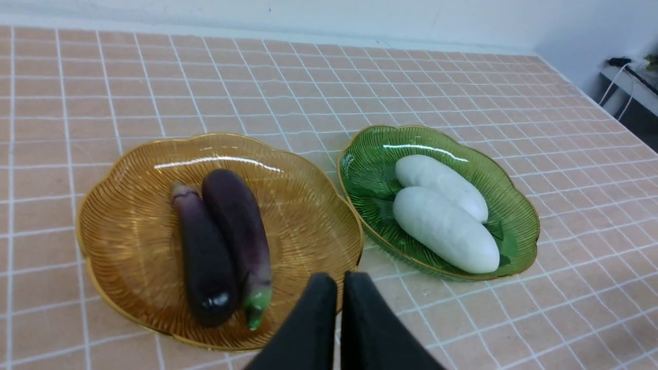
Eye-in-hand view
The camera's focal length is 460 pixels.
**Question:** Tell me the distance between the amber plate at (128, 215) and the eggplants at (220, 241). I need it in centimeters. Number only.
**Answer:** 9.4

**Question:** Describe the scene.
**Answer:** Two translucent plates sit on a wooden surface with a striped pattern. The amber one holds two dark, eggplant-like objects, and the green one holds two white, radish-like objects. Dark gripper parts are visible at the bottom edge.

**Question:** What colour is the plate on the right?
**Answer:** Green.

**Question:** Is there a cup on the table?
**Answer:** No, there isn't.

**Question:** i need the depth for the eggplants at (220, 241)
I need it in centimeters. Number only.
**Answer:** 40.8

